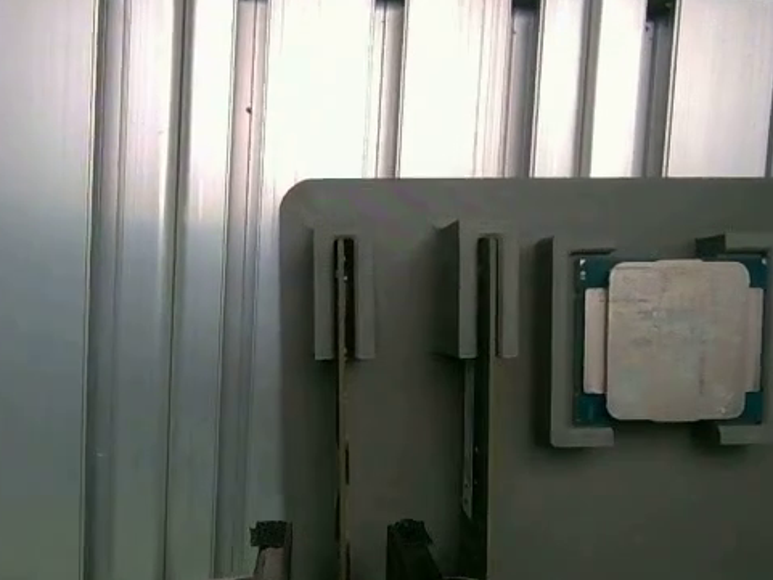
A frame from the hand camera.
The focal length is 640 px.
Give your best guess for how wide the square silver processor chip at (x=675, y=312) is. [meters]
~0.039 meters
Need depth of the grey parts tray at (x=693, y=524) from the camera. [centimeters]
~18.4 centimeters
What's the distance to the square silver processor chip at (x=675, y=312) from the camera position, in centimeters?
~16.7 centimeters
